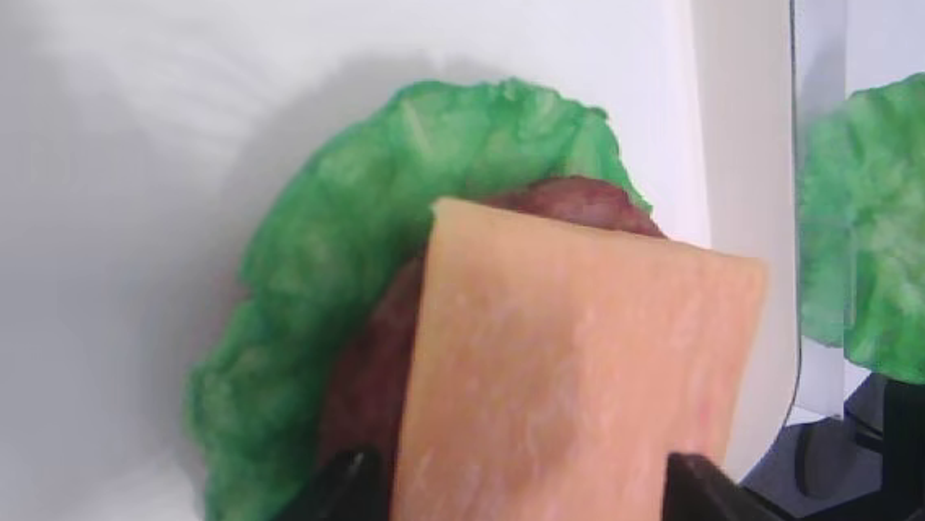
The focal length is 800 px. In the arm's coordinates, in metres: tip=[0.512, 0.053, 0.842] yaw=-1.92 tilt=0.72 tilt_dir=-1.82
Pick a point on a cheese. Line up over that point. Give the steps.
Cheese: at (569, 433)
Spot straight below the gripper: (483, 458)
Gap right in the picture ≈ 0.017 m
Gap up in the picture ≈ 0.000 m
Picture right, in the arm's axes = (cos(yaw), sin(yaw)) = (cos(-1.92), sin(-1.92)) = (-0.342, -0.940)
Picture up, in the arm's axes = (-sin(yaw), cos(yaw)) = (0.940, -0.342)
Move = gap right × picture right + gap up × picture up = 0.017 × (-0.342, -0.940) + 0.000 × (0.940, -0.342) = (-0.006, -0.016) m
New position = tip + move = (0.512, 0.053) + (-0.006, -0.016) = (0.506, 0.037) m
Length of the move = √((-0.006)² + (-0.016)²) = 0.017 m
Lined up before moving (within 0.02 m)? 0.017 < 0.02, so yes
